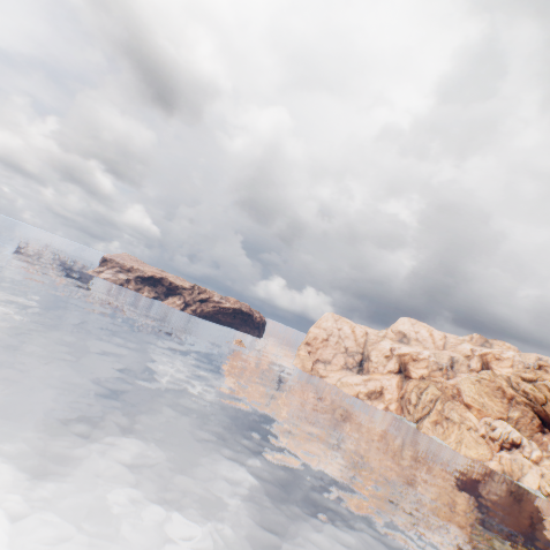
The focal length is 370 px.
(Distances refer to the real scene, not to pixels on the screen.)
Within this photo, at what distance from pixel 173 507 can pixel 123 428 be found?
1494cm

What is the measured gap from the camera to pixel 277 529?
40.8m

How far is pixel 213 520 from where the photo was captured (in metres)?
37.9

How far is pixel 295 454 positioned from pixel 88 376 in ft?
119

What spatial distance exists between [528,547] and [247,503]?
181ft

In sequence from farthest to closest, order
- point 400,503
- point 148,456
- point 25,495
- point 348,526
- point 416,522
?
point 400,503, point 416,522, point 348,526, point 148,456, point 25,495

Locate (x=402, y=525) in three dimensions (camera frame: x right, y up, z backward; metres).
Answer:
(17.92, -35.24, -54.39)

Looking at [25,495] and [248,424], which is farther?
[248,424]

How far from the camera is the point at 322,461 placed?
6533 cm

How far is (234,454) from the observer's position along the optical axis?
54.0 m

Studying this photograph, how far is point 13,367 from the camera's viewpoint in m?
52.1

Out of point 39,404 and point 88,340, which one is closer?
point 39,404

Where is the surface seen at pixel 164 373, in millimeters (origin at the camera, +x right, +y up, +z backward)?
(-23211, -20458, -77596)

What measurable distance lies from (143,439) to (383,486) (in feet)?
140

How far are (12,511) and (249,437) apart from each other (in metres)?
38.2

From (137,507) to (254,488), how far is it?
54.6 feet

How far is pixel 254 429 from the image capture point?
6714cm

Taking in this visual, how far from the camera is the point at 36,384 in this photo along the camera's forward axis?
50.0 metres

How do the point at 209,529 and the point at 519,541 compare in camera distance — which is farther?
the point at 519,541

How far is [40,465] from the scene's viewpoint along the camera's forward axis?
3513 cm

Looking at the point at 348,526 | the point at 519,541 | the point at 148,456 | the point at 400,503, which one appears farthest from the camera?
the point at 519,541

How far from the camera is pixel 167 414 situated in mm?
58114

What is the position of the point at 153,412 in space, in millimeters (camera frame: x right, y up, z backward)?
(-18497, -20857, -56842)
